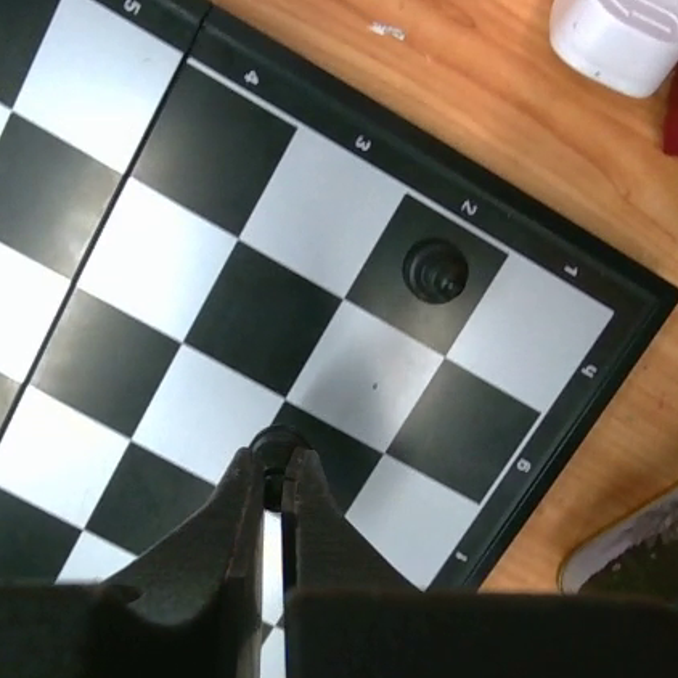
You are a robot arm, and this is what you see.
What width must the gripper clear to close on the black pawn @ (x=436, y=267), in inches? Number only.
0.6
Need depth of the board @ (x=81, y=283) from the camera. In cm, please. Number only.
18.2
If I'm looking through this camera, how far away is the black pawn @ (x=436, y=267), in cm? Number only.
17.7
